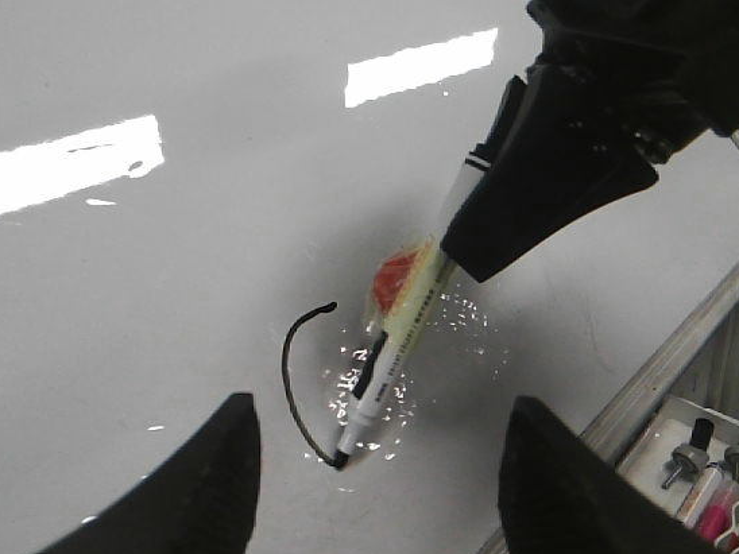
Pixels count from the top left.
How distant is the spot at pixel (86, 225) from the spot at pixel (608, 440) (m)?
0.271 metres

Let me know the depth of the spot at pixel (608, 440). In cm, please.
35.0 centimetres

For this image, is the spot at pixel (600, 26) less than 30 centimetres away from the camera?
yes

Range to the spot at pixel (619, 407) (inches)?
14.5 inches

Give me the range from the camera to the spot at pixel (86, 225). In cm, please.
25.2 centimetres

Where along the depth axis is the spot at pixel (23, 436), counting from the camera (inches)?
8.5 inches

